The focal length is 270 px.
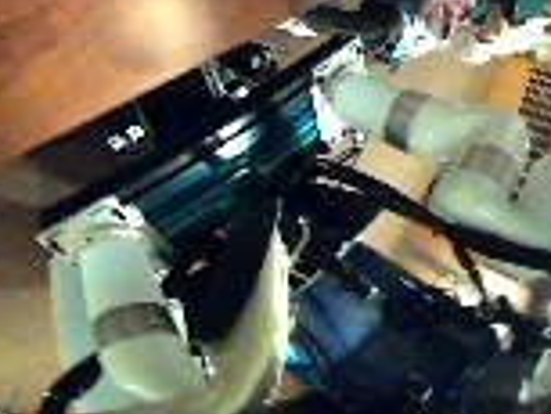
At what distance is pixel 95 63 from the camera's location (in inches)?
7.01

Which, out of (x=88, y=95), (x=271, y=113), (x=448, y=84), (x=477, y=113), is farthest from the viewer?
(x=448, y=84)

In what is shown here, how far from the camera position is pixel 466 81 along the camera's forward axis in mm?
3124

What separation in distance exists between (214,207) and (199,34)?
291mm

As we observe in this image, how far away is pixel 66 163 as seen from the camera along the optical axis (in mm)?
906

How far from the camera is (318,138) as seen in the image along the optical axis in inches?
20.20

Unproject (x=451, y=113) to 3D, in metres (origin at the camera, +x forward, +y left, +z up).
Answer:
(0.328, -0.238, 0.094)

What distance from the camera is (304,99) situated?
427 millimetres

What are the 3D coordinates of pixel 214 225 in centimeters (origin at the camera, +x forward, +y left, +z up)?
(48.5, 9.9, -3.3)

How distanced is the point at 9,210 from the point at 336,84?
1.312 meters

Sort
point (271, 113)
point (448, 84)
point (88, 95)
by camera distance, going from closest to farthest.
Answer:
point (88, 95) → point (271, 113) → point (448, 84)

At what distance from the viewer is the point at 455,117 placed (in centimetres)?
32.4

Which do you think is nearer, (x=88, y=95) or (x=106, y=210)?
(x=88, y=95)

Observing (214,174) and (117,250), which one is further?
(214,174)

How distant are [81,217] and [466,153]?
47.8 cm

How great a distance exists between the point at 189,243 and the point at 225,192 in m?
0.109

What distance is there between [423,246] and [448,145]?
194.35 inches

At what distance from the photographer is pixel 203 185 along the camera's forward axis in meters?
0.414

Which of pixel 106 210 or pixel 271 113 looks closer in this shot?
pixel 106 210

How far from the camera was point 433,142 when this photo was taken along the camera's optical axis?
0.347 metres

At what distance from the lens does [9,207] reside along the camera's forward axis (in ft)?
2.926

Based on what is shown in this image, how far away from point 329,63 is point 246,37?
0.692ft

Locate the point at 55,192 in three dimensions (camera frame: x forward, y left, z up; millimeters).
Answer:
(965, 863, -48)
